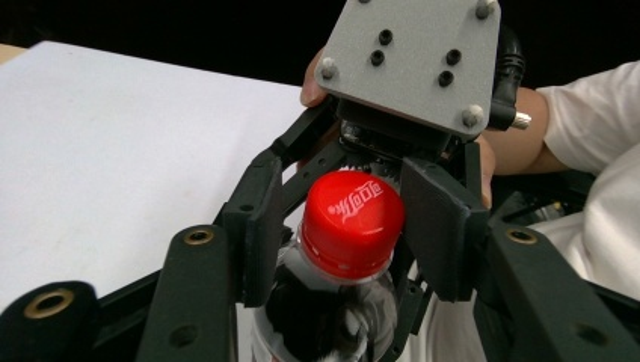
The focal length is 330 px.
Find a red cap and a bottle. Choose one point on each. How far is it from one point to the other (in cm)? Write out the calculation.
Red cap: at (353, 210), depth ≈ 10.2 cm
Bottle: at (325, 320), depth ≈ 11.3 cm
Gap across the image ≈ 4.0 cm
Depth gap = 11.3 - 10.2 = 1.1 cm
Straight-line distance = √(gap across the image² + depth gap²) = √(4.0² + 1.1²) = 4.1 cm
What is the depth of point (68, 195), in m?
0.325
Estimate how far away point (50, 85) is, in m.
0.430
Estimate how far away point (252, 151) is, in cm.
41.7
